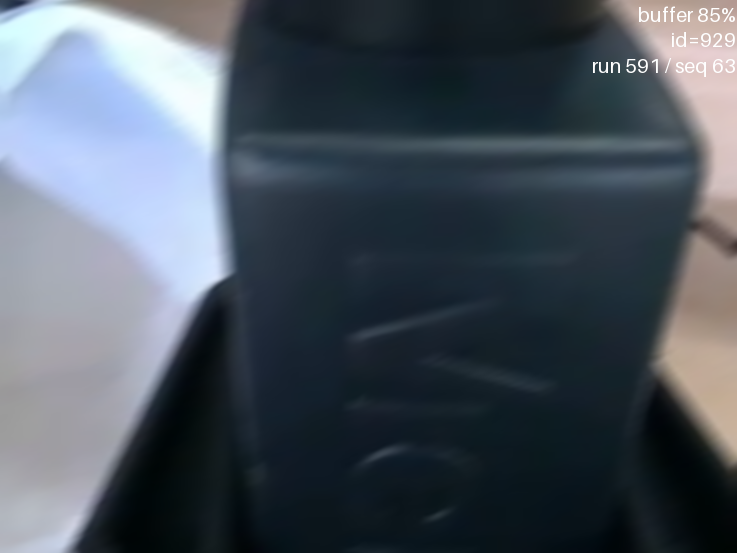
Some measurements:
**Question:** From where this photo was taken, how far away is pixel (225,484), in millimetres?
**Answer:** Roughly 87 mm.

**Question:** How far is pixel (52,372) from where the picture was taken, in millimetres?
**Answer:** Roughly 318 mm.

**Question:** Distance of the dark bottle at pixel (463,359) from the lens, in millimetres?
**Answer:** Roughly 68 mm.

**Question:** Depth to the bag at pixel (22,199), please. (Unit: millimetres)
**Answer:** Roughly 286 mm.

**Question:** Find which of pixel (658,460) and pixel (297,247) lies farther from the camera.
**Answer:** Pixel (658,460).

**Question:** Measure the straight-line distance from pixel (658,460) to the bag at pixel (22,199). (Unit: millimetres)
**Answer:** Roughly 244 mm.

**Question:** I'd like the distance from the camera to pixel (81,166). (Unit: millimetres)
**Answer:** Roughly 260 mm.

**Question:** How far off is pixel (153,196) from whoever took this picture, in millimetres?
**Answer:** Roughly 253 mm.

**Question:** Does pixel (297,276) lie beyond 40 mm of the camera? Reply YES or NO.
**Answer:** YES.

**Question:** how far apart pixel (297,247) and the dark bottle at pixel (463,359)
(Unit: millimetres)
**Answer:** Roughly 16 mm.

